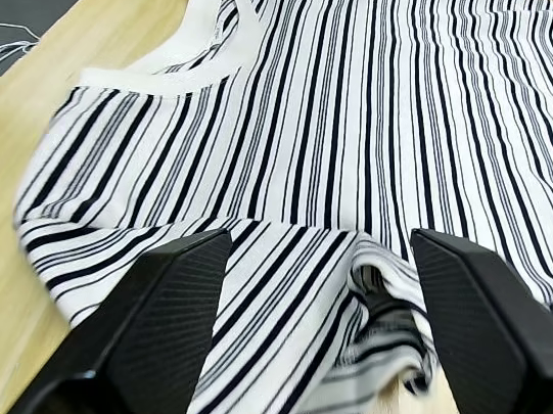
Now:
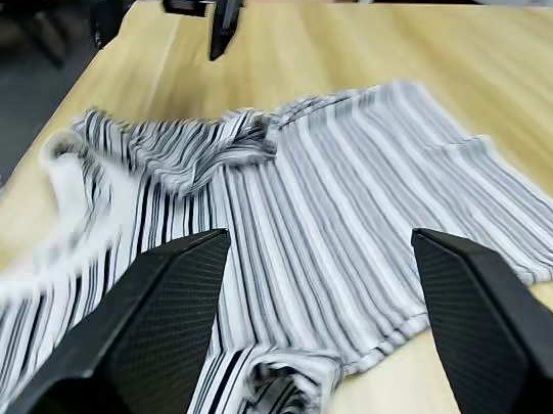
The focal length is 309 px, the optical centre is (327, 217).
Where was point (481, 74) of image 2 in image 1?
out of view
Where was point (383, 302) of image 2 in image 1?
hidden
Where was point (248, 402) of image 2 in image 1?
moved
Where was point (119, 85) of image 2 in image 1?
out of view
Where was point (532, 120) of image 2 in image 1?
out of view
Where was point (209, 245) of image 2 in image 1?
on the gripper
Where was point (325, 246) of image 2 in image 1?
hidden
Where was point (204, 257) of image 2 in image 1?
on the gripper
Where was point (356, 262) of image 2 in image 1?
hidden
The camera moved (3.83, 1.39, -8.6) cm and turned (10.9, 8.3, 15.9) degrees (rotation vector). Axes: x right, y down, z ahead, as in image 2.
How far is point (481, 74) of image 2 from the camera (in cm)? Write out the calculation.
Same point in image 1: out of view, so can't triangulate
Estimated depth ≈ 46.9 cm
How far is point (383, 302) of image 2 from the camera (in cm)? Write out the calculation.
Same point in image 1: hidden, so can't triangulate
Estimated depth ≈ 19.9 cm
